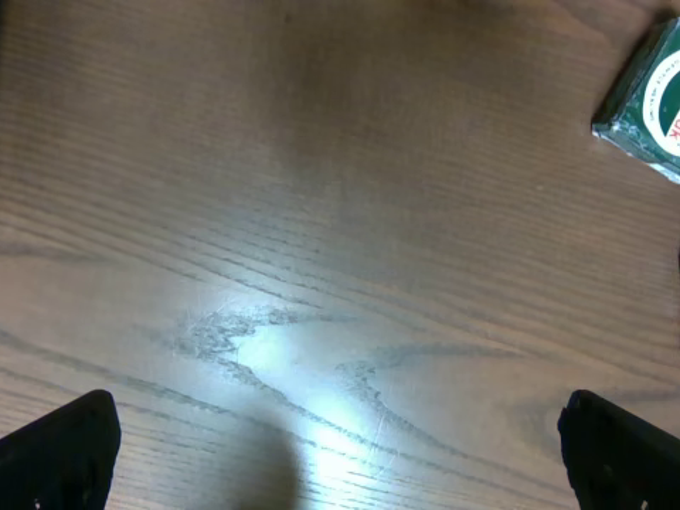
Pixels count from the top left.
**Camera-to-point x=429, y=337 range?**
The camera is 27.4 centimeters from point x=429, y=337.

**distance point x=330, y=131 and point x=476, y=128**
~8.0 centimeters

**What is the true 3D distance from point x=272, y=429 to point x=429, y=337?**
Looks like 11.1 centimeters.

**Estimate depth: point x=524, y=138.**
Approximately 25.6 centimeters.

